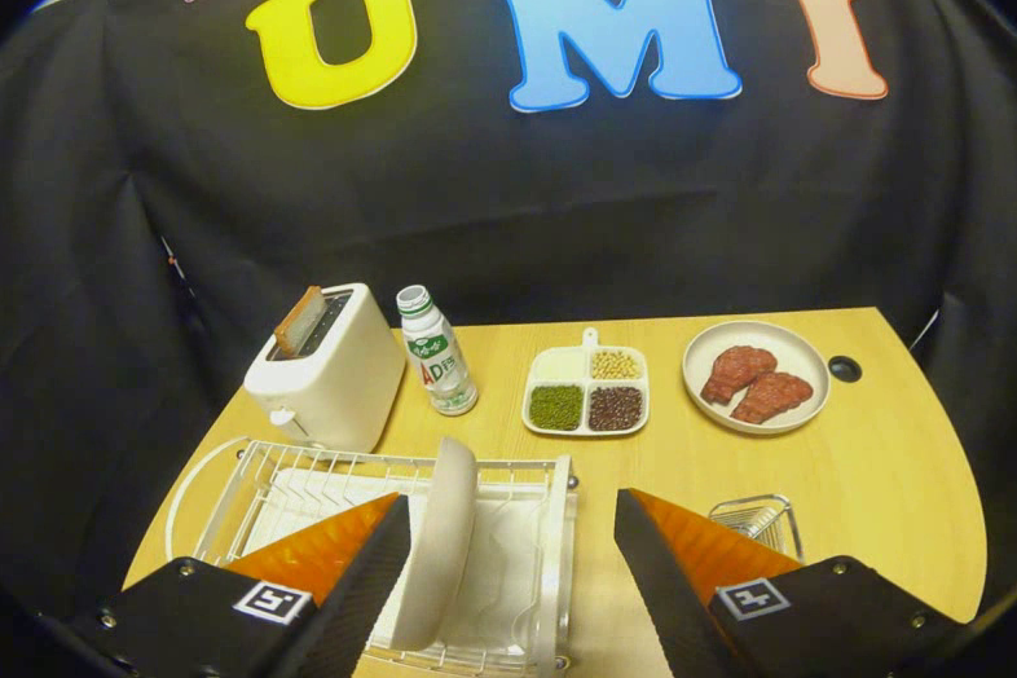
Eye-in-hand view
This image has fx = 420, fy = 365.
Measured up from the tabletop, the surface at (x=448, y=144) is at 343 millimeters.
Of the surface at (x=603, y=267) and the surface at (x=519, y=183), the surface at (x=603, y=267) is lower.
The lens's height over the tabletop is 411 millimeters.
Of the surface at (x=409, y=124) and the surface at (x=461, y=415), the surface at (x=461, y=415) is lower.
